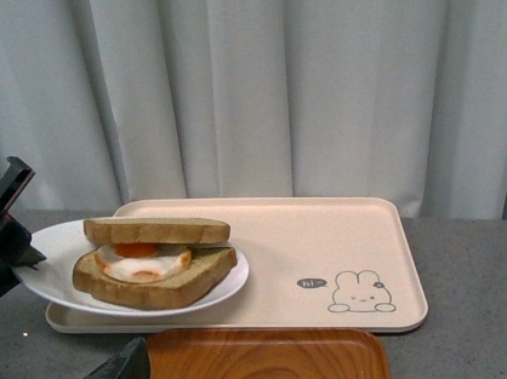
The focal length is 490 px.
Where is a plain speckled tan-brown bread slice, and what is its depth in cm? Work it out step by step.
Location: (102, 230)
Edge pixels: (84, 231), (229, 229)
Size in pixels = √((229 − 84)² + (231 − 229)²) = 145 px
Actual size ≈ 14.1 cm
Distance = focal length × actual size / size in pixels = 490 × 14.1 / 145 = 47.6 cm
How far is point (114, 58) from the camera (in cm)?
56.0
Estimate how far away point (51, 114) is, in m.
0.614
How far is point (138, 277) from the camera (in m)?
0.441
